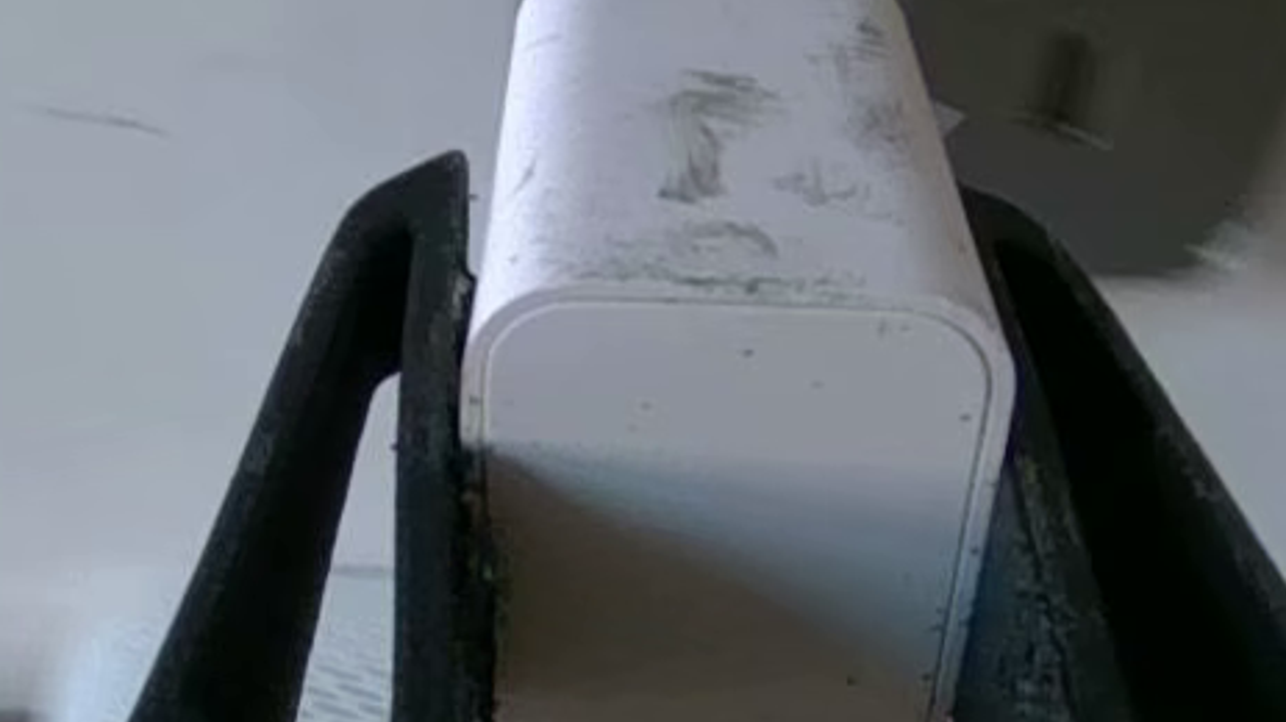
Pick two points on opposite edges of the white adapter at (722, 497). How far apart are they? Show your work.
Actual size ≈ 2.8 cm
Edges: (484, 497), (998, 497)
Size in the image = 998 - 484 = 514 px
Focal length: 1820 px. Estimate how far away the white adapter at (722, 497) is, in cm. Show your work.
Depth = focal length × actual size / size in the image = 1820 × 2.8 / 514 = 9.9 cm
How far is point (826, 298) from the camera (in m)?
0.094
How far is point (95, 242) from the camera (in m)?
0.228
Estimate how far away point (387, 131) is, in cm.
21.7
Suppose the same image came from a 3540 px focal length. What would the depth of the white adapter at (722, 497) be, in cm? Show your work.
Depth = focal length × actual size / size in the image = 3540 × 2.8 / 514 = 19.3 cm
